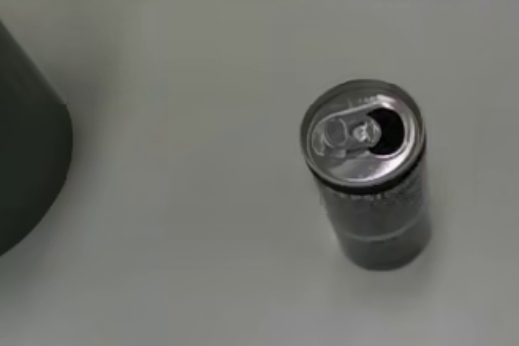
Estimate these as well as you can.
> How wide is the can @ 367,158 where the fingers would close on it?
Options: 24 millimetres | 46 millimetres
46 millimetres
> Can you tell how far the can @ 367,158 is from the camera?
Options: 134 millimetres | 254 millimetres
254 millimetres
